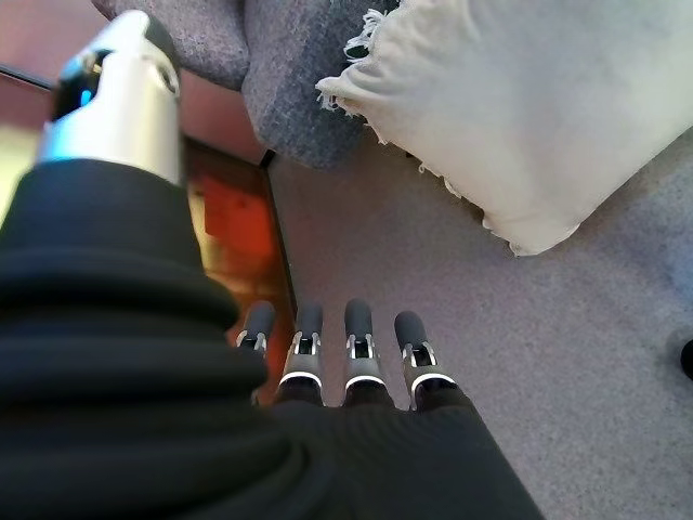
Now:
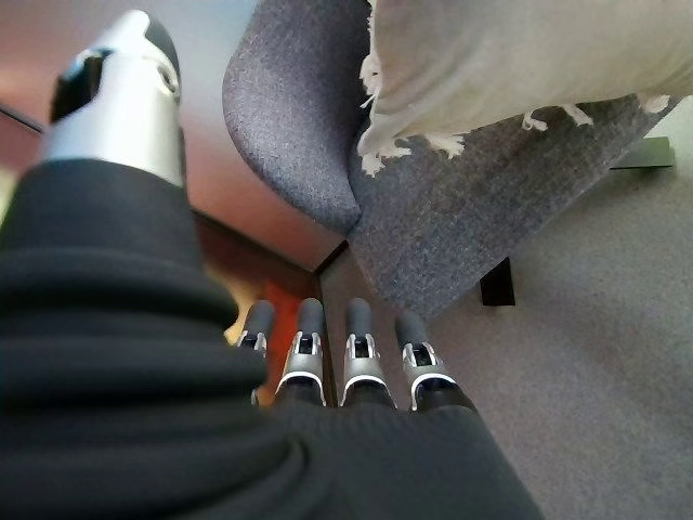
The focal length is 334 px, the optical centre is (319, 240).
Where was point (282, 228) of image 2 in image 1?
[209, 117]
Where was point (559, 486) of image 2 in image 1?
[464, 298]
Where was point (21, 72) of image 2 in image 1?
out of view
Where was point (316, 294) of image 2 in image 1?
[266, 190]
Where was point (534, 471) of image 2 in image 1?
[444, 290]
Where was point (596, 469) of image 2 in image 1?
[495, 276]
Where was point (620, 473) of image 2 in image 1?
[516, 275]
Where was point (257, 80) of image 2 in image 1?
out of view
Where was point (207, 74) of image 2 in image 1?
out of view
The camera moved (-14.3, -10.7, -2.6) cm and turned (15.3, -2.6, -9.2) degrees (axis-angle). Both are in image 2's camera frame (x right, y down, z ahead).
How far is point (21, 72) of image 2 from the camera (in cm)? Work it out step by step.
In image 1: out of view, so can't triangulate
Depth: about 103.4 cm
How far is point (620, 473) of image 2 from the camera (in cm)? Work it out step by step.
In image 1: (516, 275)
Lens distortion: small
Without the rotation = (516, 275) rotated by (-15.3, 2.6, 9.2) degrees = (538, 410)
Disparity in x = 538 - 620 = -82 px
Pixels from centre = 538 - 319 = 219 px
Depth = (focal length * move right - pixels from centre * move ahead) / disparity = (334 * (-14.3) - 219 * (-2.6)) / (-82) = (-4776.2 - (-569.4)) / (-82) = -4206.8 / (-82) = 51.3 cm
